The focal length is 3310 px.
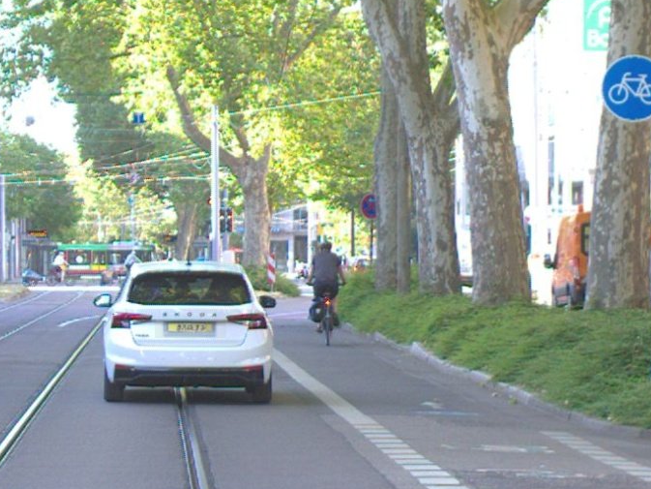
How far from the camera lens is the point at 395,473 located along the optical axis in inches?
884

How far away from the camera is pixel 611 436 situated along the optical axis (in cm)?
2764

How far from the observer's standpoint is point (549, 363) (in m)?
37.9

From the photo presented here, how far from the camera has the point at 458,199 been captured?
60.2m

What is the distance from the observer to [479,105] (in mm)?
60808

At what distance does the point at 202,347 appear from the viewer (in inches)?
1278

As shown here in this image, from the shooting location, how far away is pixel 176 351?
107 ft

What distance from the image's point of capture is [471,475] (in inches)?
867

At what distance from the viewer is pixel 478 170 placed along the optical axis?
60.5m
